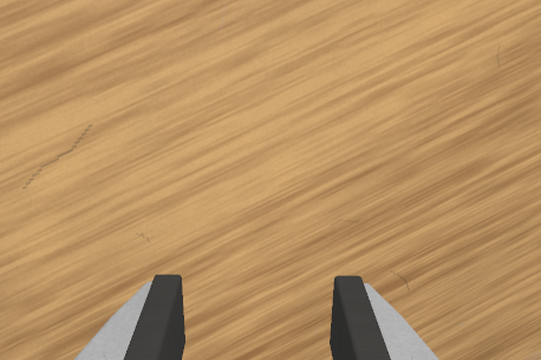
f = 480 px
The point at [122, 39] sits 7.6cm from the gripper's fingertips.
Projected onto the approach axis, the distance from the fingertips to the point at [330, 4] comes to 4.3cm.
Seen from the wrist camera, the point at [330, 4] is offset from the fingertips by 2.0cm to the right.
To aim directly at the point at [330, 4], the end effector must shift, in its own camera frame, up.
